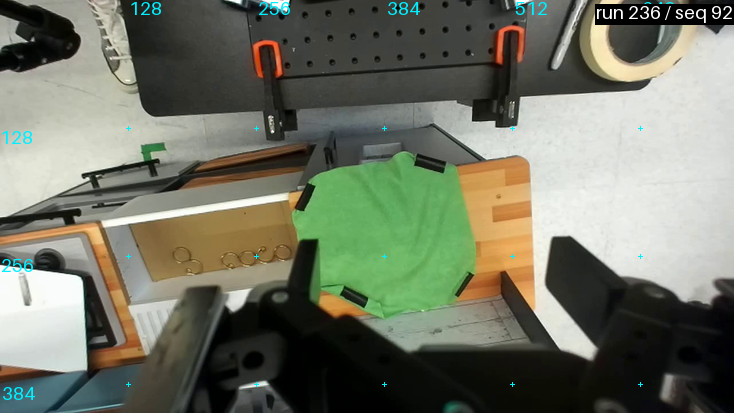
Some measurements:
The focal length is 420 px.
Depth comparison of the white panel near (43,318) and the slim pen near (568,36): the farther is the white panel.
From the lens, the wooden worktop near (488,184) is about 70 cm away.
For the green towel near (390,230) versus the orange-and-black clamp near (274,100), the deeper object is the green towel.
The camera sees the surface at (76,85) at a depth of 122 cm.
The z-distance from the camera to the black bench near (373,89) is 51 cm.
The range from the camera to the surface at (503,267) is 74 cm.
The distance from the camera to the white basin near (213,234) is 82 cm.
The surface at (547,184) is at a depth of 135 cm.
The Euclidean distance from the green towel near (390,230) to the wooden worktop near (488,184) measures 18 cm.
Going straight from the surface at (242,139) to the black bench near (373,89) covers 87 cm.
